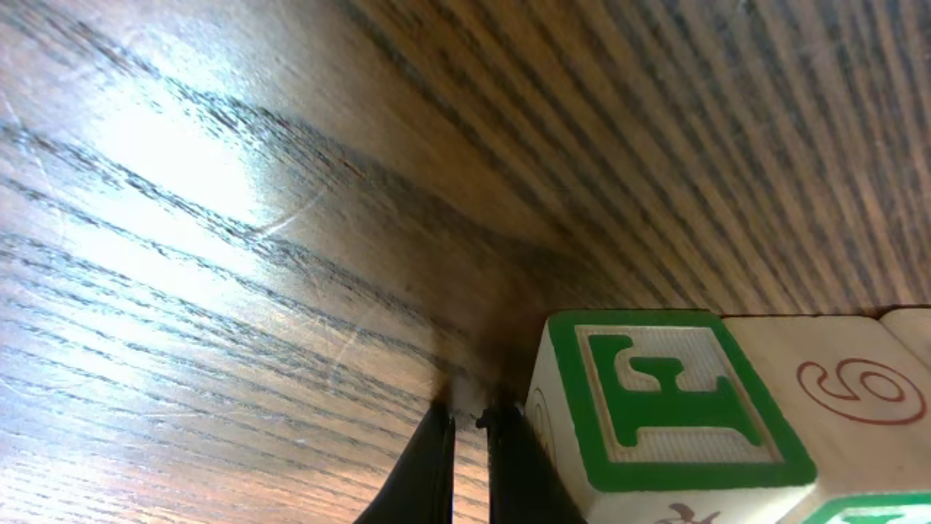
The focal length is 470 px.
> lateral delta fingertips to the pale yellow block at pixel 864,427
Right 59 mm.
